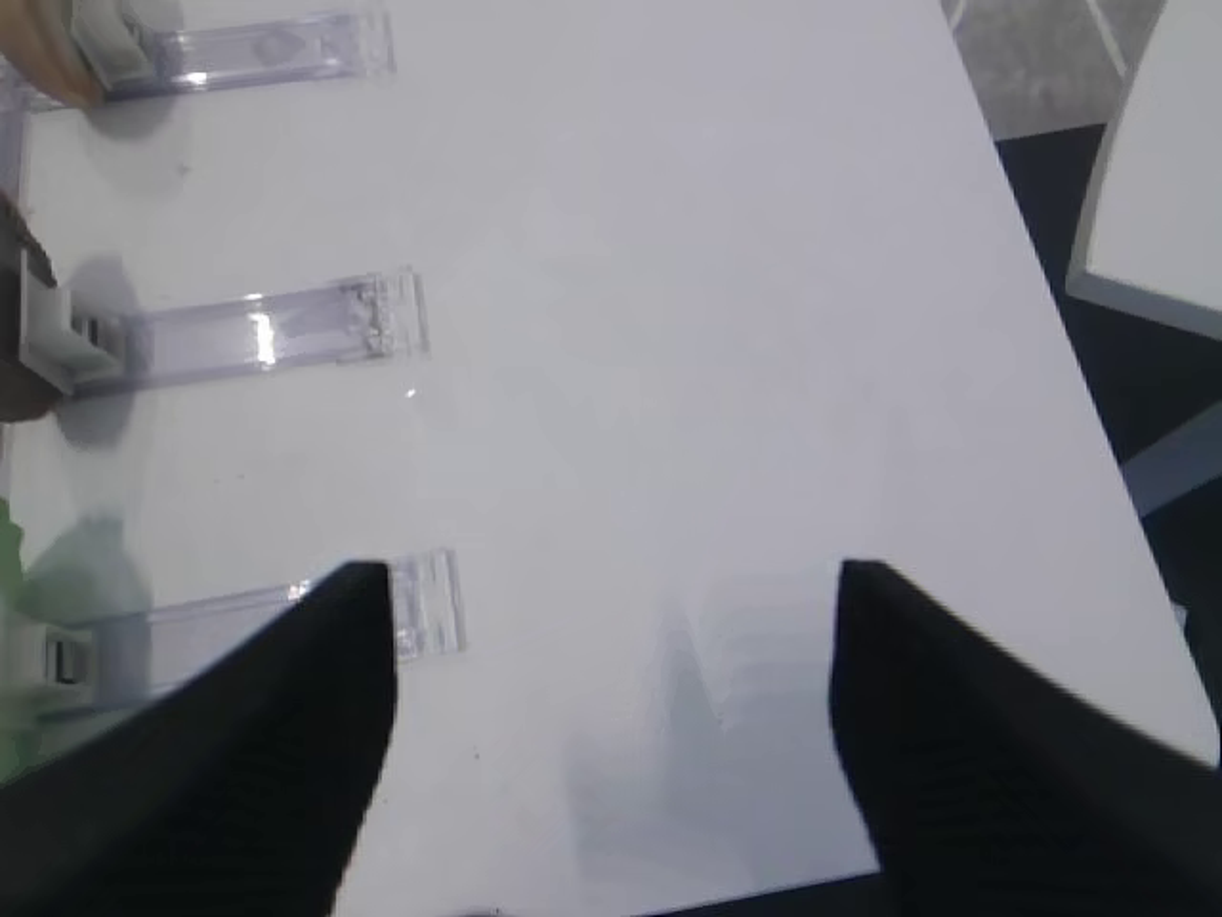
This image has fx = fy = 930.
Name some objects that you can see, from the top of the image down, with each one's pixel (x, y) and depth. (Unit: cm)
clear plastic strip: [346, 44]; 44.7 cm
clear plastic strip: [14, 115]; 42.7 cm
white table: [1152, 218]; 49.8 cm
white table: [732, 302]; 40.3 cm
clear plastic strip: [365, 318]; 39.5 cm
white plastic block: [67, 344]; 34.9 cm
green object: [10, 533]; 32.4 cm
clear plastic strip: [138, 660]; 34.0 cm

